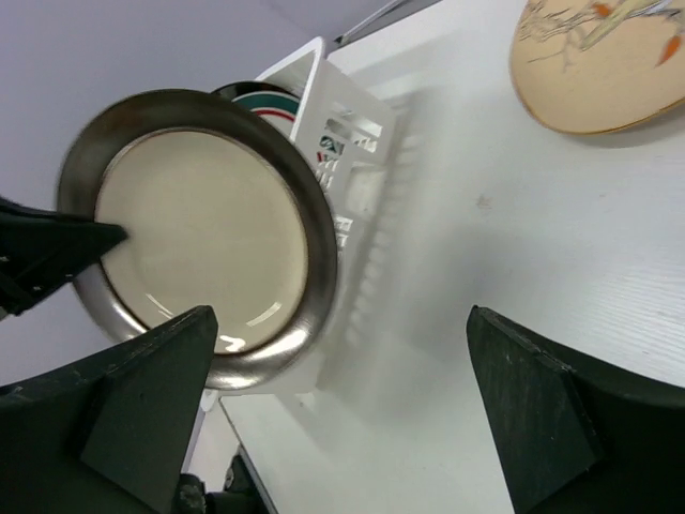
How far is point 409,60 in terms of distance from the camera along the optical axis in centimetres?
55.9

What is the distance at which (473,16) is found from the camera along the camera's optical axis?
18.56 inches

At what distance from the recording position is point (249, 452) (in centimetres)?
65.4

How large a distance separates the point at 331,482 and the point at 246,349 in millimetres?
253

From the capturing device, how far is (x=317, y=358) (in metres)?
0.526

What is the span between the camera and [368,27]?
691 mm

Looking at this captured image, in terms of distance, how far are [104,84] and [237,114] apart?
546 mm

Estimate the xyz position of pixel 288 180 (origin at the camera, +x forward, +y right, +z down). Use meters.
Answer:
(0.268, -0.032, -0.047)

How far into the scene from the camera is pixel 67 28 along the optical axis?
630 millimetres

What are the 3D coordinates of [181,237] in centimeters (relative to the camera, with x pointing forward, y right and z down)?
(31.8, -11.9, -1.4)

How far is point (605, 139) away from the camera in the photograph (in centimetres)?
30.9

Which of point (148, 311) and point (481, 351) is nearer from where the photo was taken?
point (481, 351)

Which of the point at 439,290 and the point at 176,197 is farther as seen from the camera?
the point at 439,290

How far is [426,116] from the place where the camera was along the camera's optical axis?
0.496 m

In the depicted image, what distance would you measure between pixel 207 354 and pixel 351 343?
0.377 m

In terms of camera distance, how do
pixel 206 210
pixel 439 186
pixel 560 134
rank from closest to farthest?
1. pixel 206 210
2. pixel 560 134
3. pixel 439 186

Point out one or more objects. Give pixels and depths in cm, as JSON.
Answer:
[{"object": "rack", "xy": [347, 139], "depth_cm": 49.9}]

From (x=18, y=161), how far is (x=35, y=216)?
426 mm
